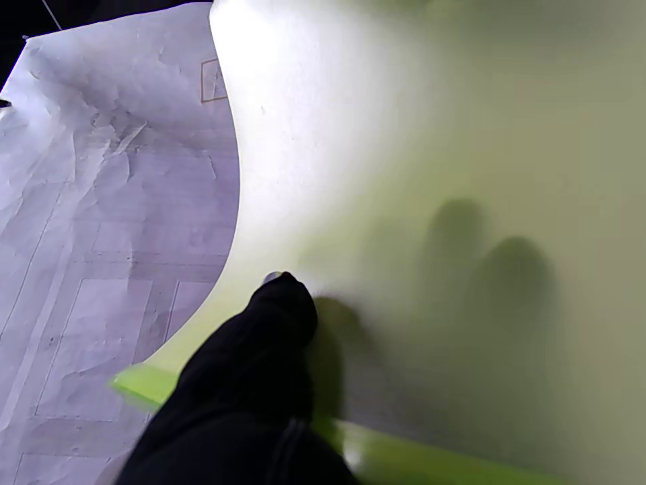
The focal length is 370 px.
Pixel <111, 372> has a depth from the camera of 551 millimetres.
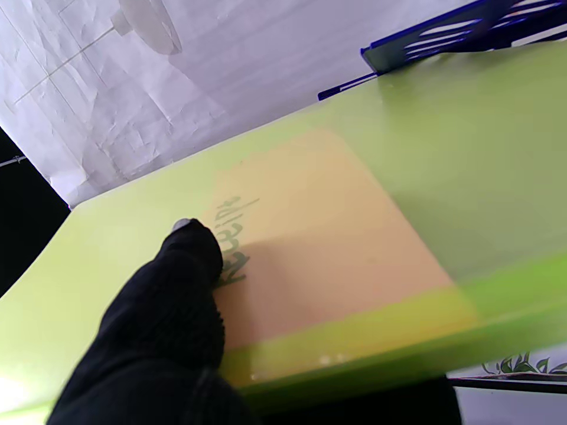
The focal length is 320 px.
Pixel <111, 21> has a depth from the camera of 493 millimetres.
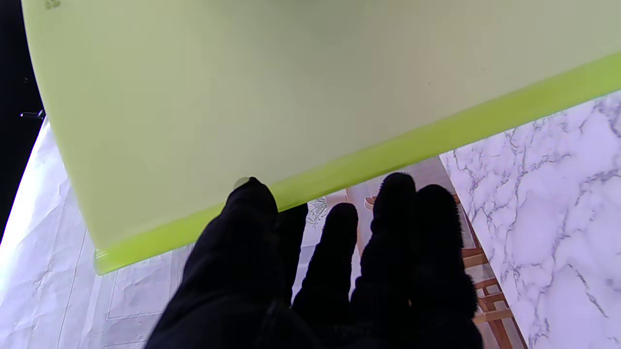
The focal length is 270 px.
Pixel <595, 113> has a depth from the camera of 213 millimetres.
